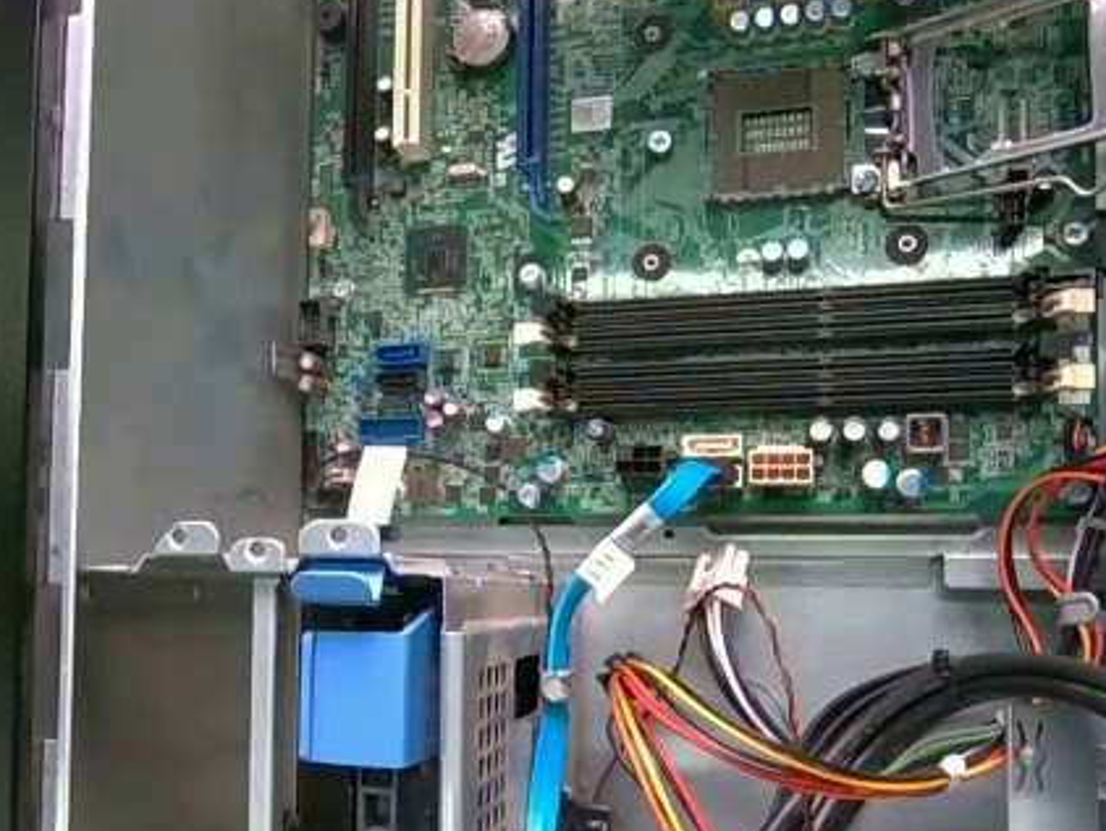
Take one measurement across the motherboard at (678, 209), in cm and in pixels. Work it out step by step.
Physical span ≈ 24.3 cm
Edges: (313, 209), (1094, 209)
Span in pixels = 1094 - 313 = 781 px
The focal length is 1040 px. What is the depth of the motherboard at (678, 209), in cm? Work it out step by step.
Distance = focal length × physical span / span in pixels = 1040 × 24.3 / 781 = 32.4 cm
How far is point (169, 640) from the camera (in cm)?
28.8
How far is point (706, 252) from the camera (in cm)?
32.3
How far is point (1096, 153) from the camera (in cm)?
27.7
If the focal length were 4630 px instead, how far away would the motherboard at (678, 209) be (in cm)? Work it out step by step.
Distance = focal length × physical span / span in pixels = 4630 × 24.3 / 781 = 144.1 cm
